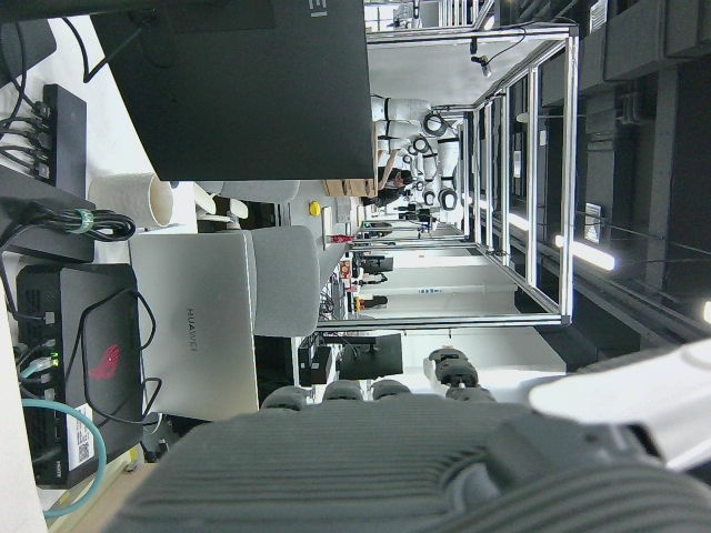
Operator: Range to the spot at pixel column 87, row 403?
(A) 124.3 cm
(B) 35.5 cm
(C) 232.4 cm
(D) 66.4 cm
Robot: (D)
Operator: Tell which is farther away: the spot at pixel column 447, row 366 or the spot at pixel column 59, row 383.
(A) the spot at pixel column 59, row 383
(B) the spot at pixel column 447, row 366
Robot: (A)
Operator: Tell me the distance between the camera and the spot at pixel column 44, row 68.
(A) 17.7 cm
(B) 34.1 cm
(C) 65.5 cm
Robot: (C)
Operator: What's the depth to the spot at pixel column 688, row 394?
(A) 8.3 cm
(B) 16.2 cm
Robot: (B)
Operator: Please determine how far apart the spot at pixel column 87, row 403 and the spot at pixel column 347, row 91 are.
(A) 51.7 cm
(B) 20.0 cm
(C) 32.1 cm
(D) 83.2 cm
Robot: (A)
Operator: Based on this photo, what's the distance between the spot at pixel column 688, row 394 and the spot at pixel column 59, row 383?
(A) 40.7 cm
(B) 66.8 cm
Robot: (B)
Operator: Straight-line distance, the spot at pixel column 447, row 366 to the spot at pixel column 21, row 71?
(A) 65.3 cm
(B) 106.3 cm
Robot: (A)
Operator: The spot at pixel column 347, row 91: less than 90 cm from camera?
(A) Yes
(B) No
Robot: (A)
